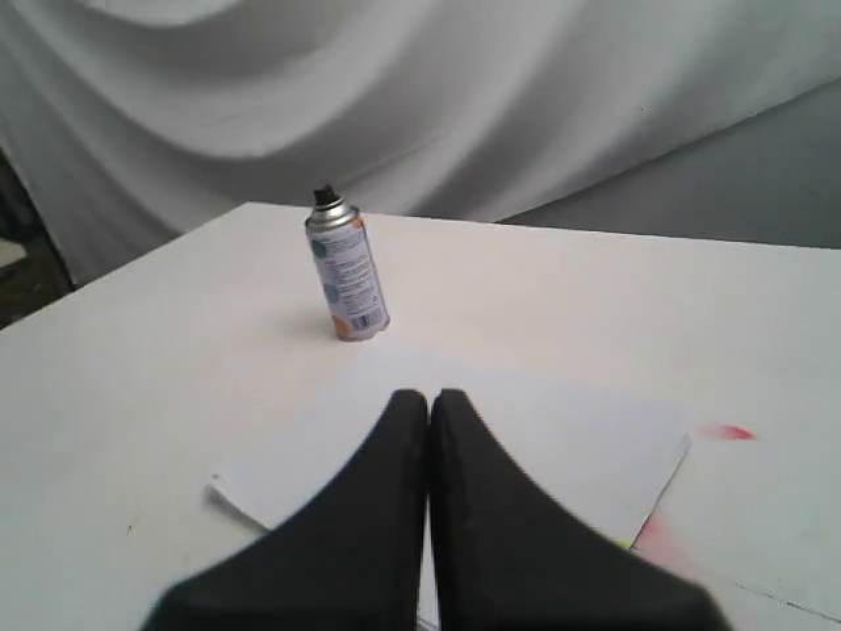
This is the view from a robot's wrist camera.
the paper at (602, 450) horizontal side vs hand = right
forward distance from the jaw tips along the gripper's axis to the paper at (602, 450) (centimeters) = 29
